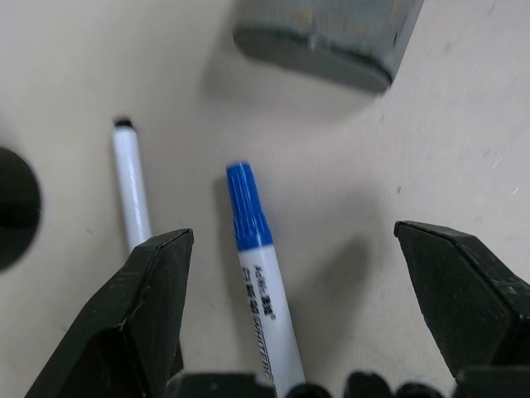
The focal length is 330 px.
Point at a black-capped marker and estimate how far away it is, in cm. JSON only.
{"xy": [132, 182], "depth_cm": 14.1}
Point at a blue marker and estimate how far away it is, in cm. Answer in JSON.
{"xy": [254, 273], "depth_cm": 12.1}
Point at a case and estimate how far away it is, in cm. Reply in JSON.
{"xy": [327, 37], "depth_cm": 10.4}
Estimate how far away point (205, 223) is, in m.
0.138
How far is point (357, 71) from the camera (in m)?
0.114
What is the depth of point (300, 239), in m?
0.130
